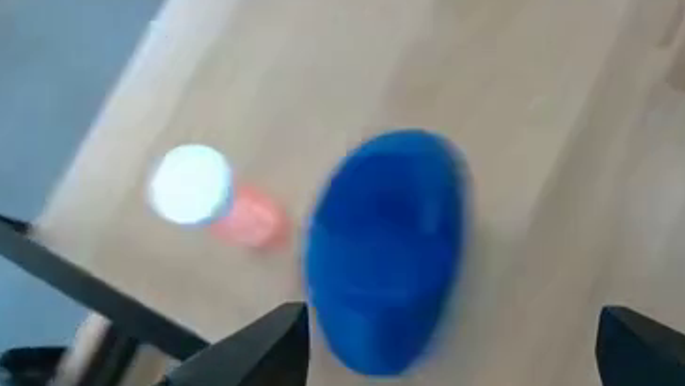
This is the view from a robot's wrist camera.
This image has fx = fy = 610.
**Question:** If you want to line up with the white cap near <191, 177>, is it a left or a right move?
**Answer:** left

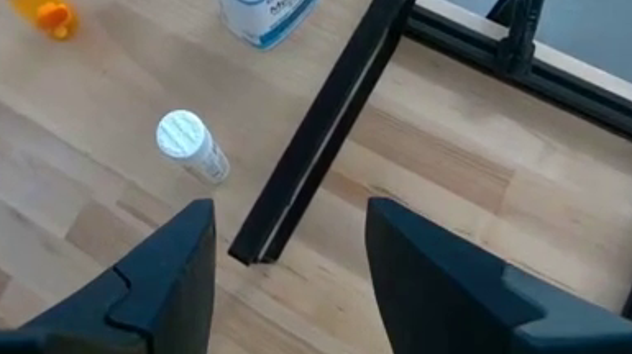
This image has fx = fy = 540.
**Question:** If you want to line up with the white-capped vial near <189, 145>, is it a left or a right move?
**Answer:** left

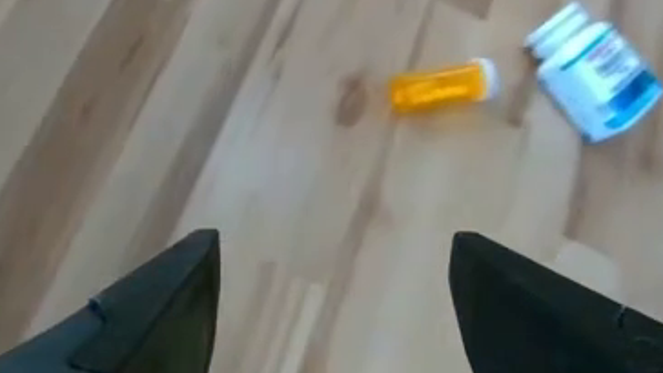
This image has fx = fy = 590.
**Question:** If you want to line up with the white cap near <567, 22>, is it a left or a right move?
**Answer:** right

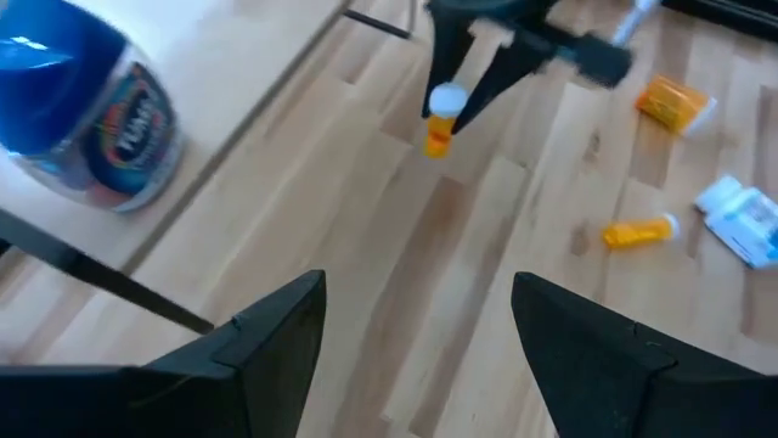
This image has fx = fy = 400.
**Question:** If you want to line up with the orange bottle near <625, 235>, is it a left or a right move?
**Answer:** right

